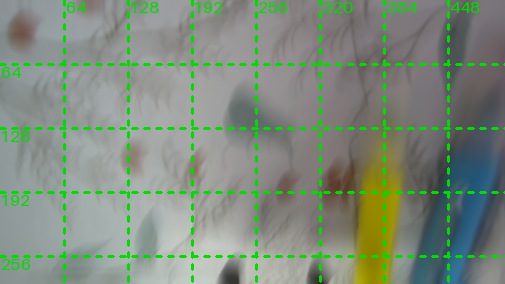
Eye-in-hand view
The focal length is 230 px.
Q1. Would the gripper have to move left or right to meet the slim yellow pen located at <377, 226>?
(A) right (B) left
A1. A

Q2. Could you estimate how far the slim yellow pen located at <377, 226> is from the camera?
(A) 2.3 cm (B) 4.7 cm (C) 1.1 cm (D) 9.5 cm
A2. D

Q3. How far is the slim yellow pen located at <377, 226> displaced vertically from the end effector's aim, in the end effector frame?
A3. Up 1.7 cm

